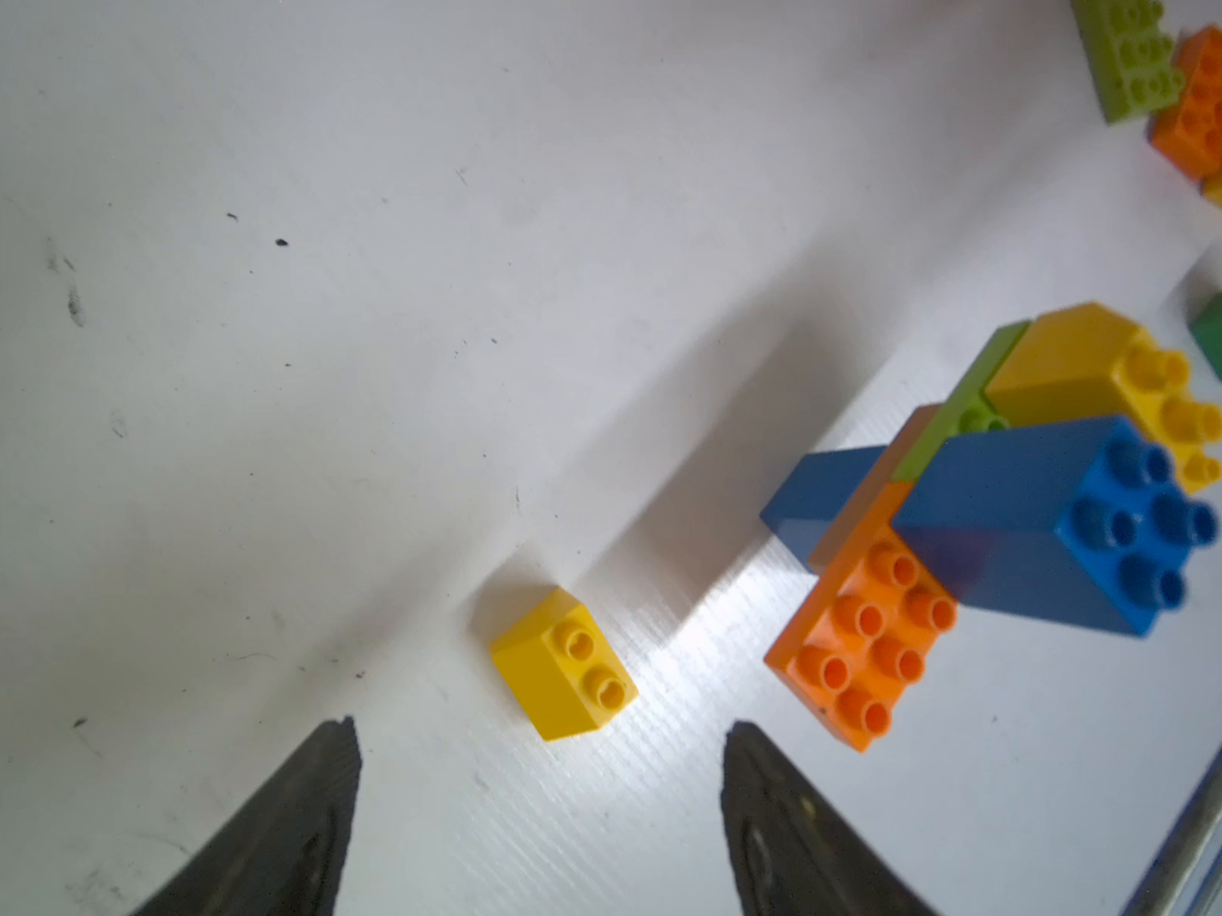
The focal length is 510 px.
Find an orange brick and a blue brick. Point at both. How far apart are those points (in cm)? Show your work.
Orange brick: pixel (850, 649), depth: about 13.3 cm
Blue brick: pixel (1044, 518), depth: about 10.4 cm
Offset in the image plane: about 4.1 cm
Depth offset = 13.3 - 10.4 = 2.9 cm
Distance = sqrt(offset in the image plane^2 + depth offset^2) = sqrt(4.1^2 + 2.9^2) = 5.0 cm
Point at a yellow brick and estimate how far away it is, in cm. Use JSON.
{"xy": [554, 659], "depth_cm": 14.7}
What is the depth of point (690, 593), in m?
0.19
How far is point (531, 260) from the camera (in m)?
0.18
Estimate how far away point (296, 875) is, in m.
0.08
